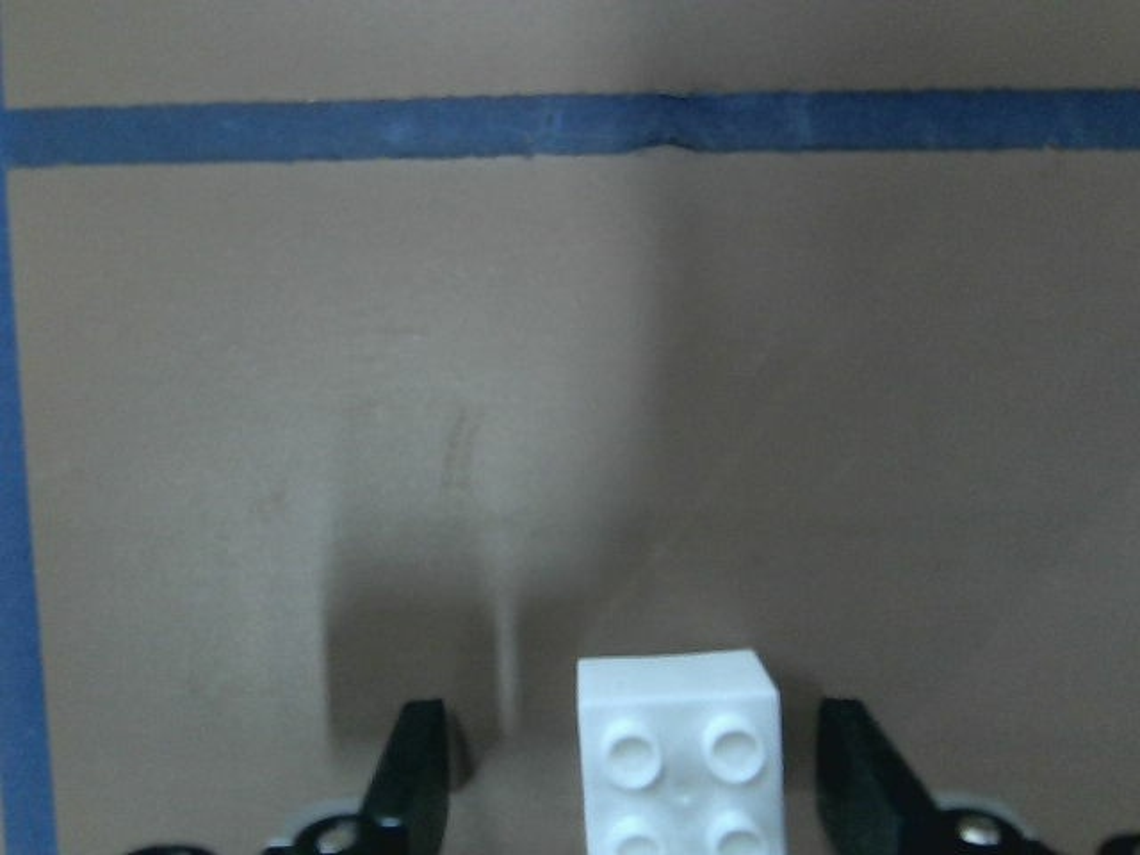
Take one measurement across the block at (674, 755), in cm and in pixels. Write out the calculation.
Real span ≈ 3.3 cm
Edges: (581, 759), (781, 751)
Apparent span = √((781 - 581)² + (759 - 751)²) = 200 px
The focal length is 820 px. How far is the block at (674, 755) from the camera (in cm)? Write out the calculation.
Depth = focal length · real span / apparent span = 820 · 3.3 / 200 = 13.5 cm
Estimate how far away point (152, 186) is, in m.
0.156
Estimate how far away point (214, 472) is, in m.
0.159
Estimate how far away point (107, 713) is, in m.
0.162
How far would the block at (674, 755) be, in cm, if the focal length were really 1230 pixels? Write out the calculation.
Depth = focal length · real span / apparent span = 1230 · 3.3 / 200 = 20.3 cm
